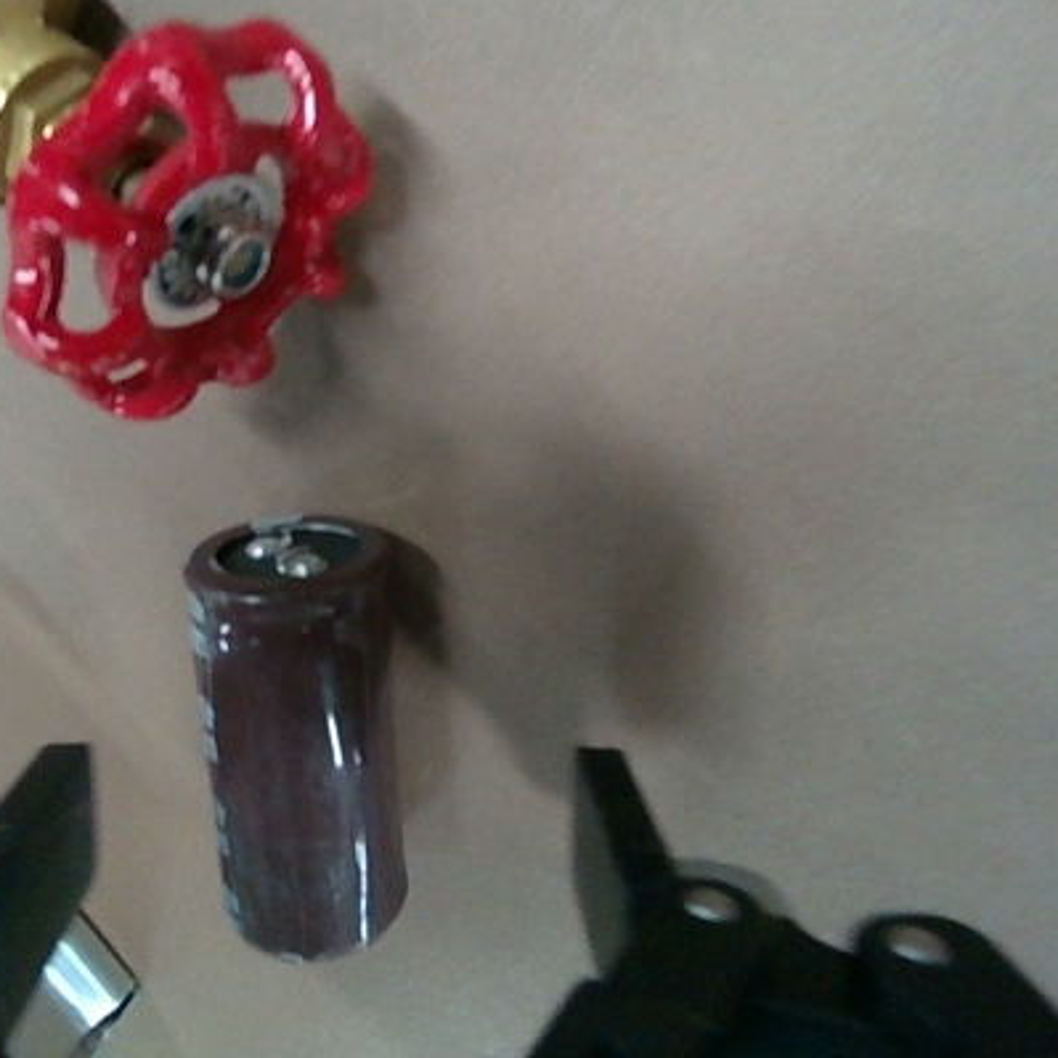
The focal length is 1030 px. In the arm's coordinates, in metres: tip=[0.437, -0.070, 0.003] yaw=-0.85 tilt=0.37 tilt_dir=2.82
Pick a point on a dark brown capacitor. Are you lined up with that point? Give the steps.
Dark brown capacitor: pixel (290, 592)
Where the gripper would land: (331, 821)
Gap right in the image ≈ 0.000 m
Gap up in the image ≈ 0.045 m
Image right, in the arm's axes = (cos(yaw), sin(yaw)) = (cos(-0.85), sin(-0.85)) = (0.660, -0.751)
Image up, in the arm's axes = (-sin(yaw), cos(yaw)) = (0.751, 0.660)
Move = gap right * image right + gap up * image up = 0.000 * (0.660, -0.751) + 0.045 * (0.751, 0.660) = (0.034, 0.030) m
Target = tip + move = (0.437, -0.070) + (0.034, 0.030) = (0.471, -0.040) m
Distance to move = sqrt(0.034^2 + 0.030^2) = 0.045 m
Lined up (within 0.02 m)? 0.045 >= 0.02, so no
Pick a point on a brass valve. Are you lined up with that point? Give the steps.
Brass valve: pixel (1, 38)
Where the gripper would land: (331, 821)
Gap right in the image ≈ -0.037 m
Gap up in the image ≈ 0.119 m
Image right, in the arm's axes = (cos(yaw), sin(yaw)) = (cos(-0.85), sin(-0.85)) = (0.660, -0.751)
Image up, in the arm's axes = (-sin(yaw), cos(yaw)) = (0.751, 0.660)
Move = gap right * image right + gap up * image up = -0.037 * (0.660, -0.751) + 0.119 * (0.751, 0.660) = (0.065, 0.106) m
Target = tip + move = (0.437, -0.070) + (0.065, 0.106) = (0.502, 0.036) m
Distance to move = sqrt(0.065^2 + 0.106^2) = 0.124 m
Lined up (within 0.02 m)? 0.124 >= 0.02, so no
